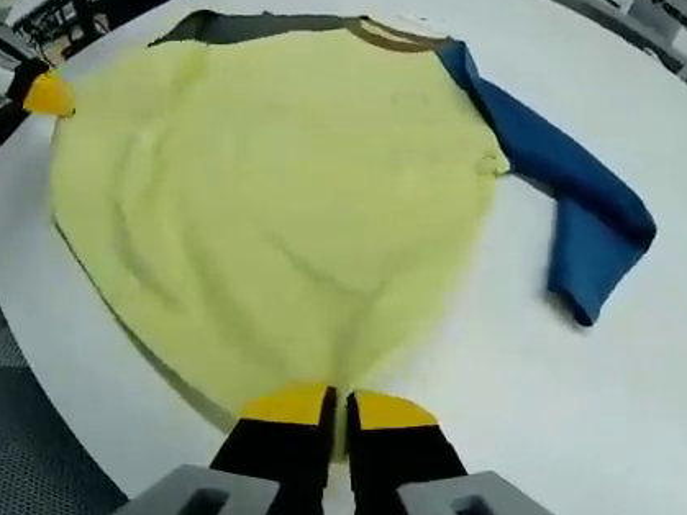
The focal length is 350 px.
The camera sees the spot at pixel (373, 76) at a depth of 0.306 meters.
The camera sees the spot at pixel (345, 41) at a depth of 0.344 meters.
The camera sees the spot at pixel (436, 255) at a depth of 0.207 meters.
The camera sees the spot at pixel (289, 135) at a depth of 0.249 meters.
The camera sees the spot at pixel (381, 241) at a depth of 0.211 meters.
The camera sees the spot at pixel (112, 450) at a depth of 0.140 meters.
